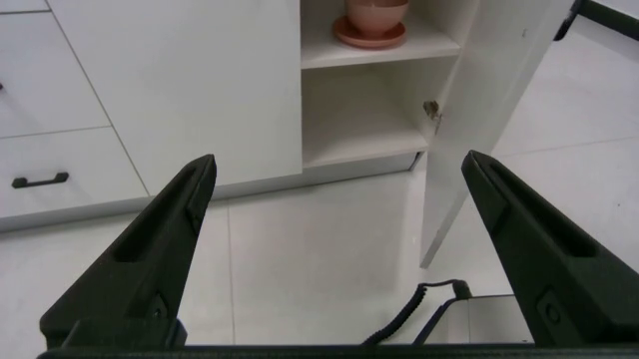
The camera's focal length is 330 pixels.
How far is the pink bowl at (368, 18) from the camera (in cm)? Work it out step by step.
Real size ≈ 11.5 cm
Opposite edges: (348, 18), (401, 18)
Size in the image = 401 − 348 = 53 px
Depth = focal length × real size / size in the image = 330 × 11.5 / 53 = 71.6 cm
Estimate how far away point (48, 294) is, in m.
0.71
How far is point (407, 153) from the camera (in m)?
0.91
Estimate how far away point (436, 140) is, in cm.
86.4
